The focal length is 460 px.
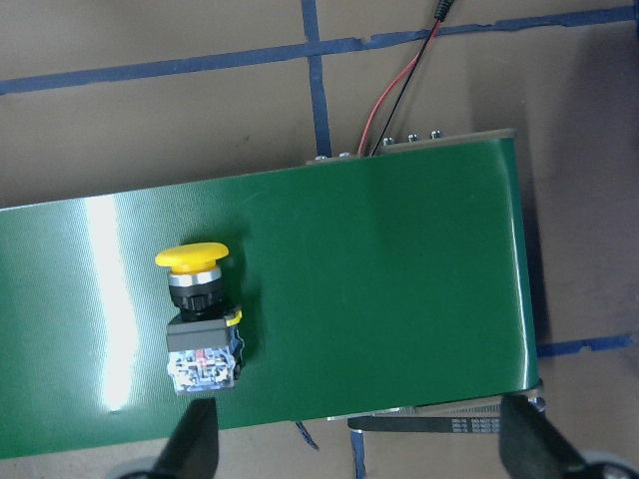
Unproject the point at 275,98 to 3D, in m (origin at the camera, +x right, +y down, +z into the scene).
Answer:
(-0.033, -0.102, 0.335)

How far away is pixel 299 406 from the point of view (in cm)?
27.8

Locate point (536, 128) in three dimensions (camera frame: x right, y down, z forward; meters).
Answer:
(0.156, -0.081, 0.337)

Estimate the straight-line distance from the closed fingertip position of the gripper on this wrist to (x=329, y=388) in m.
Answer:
0.122

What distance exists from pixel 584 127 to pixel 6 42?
0.422 metres

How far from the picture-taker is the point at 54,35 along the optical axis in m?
0.331

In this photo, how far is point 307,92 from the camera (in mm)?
334

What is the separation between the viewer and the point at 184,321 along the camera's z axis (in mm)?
259

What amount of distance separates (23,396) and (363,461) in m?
0.239

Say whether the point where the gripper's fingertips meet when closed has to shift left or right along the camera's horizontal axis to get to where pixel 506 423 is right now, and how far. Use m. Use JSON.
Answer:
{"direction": "right", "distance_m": 0.044}

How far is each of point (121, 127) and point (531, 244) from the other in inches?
12.30

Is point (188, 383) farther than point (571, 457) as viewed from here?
Yes

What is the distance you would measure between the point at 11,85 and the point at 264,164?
191mm

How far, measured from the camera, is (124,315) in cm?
27.6

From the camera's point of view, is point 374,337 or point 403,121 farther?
point 403,121

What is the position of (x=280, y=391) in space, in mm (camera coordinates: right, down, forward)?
(-25, 91, 278)

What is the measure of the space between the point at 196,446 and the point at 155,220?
0.174m

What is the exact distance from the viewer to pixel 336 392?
27.7 centimetres

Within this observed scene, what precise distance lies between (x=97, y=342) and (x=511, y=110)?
31.8 cm

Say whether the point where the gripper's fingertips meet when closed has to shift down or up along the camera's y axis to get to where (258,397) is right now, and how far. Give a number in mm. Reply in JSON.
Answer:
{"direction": "down", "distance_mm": 37}

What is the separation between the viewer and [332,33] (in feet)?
1.088

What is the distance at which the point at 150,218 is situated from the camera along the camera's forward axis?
10.67 inches

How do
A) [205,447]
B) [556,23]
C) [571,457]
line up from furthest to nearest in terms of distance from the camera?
[556,23], [205,447], [571,457]

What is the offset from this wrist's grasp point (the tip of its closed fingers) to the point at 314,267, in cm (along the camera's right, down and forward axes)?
(-1.6, -4.1, 11.4)

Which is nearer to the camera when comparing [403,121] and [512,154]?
[512,154]

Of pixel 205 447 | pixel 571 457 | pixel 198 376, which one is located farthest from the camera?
pixel 198 376

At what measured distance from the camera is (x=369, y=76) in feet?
1.095
